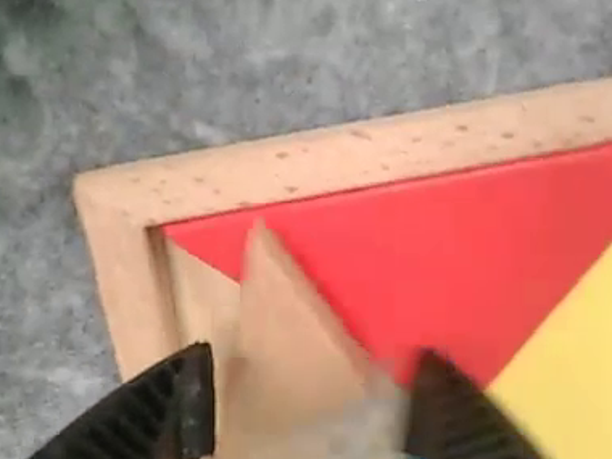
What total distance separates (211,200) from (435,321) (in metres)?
0.05

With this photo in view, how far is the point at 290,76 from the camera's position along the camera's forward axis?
13.1 centimetres

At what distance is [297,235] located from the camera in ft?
0.43

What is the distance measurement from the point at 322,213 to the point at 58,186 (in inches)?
1.87

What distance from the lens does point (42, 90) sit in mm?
124

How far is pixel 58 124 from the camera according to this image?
12.6cm

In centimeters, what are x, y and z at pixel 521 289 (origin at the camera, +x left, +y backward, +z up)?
(-4.1, -14.3, -1.1)

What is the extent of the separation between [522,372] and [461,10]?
71 mm

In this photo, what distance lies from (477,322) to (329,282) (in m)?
0.03

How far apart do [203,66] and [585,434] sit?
0.11m

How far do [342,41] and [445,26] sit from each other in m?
0.02

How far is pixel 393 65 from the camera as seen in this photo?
135 mm

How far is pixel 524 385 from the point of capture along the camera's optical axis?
0.15m

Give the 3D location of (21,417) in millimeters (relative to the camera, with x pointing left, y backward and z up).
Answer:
(56, -140, -37)

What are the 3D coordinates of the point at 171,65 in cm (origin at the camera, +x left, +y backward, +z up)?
(2.3, -12.7, 2.9)

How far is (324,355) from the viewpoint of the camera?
0.14 m

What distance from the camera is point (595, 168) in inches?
5.42

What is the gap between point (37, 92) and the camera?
0.12 m
